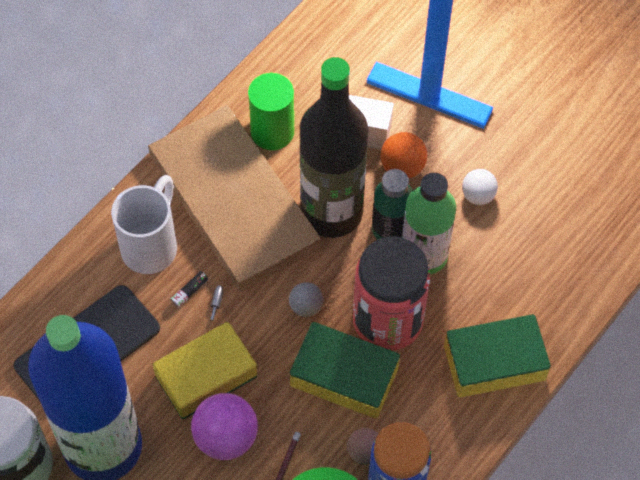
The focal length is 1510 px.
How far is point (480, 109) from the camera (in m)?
1.877
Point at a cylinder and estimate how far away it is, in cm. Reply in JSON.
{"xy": [271, 111], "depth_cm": 178.3}
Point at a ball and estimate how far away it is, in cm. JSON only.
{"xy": [224, 426], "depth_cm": 161.8}
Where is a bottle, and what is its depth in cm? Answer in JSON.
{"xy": [86, 399], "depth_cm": 145.5}
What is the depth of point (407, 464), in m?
1.544
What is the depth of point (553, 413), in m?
2.423
